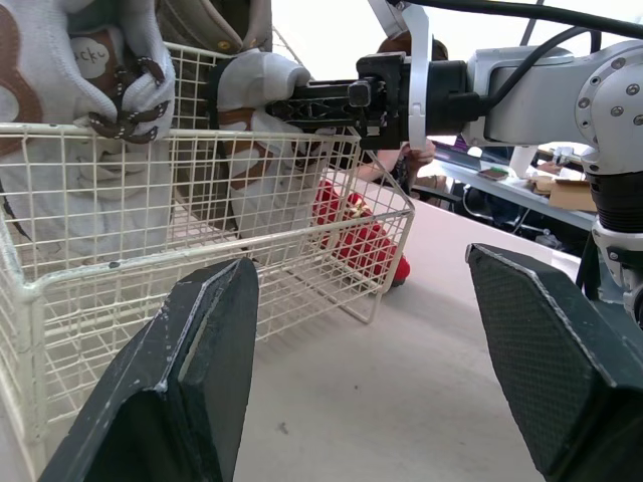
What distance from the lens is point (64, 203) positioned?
21.4 cm

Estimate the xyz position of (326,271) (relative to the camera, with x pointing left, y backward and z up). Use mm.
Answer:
(-3, -423, -34)

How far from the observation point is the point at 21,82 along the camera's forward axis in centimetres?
17.2

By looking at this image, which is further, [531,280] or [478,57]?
[478,57]

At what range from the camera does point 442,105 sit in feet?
0.804

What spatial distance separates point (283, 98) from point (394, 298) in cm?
23.6

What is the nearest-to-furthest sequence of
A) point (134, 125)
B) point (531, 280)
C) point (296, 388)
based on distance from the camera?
point (531, 280) → point (134, 125) → point (296, 388)

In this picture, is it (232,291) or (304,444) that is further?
(304,444)

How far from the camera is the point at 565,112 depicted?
0.750 feet

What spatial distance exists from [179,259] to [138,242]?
8.0 centimetres

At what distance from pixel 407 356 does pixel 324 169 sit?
0.569 feet

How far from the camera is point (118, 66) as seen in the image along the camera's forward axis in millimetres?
190

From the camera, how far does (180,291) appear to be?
0.072 meters

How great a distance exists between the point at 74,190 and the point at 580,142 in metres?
0.288

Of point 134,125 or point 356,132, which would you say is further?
point 356,132

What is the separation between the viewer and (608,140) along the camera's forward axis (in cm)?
22.2

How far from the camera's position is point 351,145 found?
320mm

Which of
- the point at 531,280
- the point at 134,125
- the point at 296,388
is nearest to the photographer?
the point at 531,280

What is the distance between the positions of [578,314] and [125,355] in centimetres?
7.2

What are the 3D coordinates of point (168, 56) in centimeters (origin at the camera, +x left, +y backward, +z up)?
(7.6, -19.3, 8.9)

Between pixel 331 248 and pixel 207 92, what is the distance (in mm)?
178

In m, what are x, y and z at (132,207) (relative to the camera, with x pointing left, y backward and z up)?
(0.117, -0.242, 0.019)

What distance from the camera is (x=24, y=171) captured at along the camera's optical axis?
0.196 m
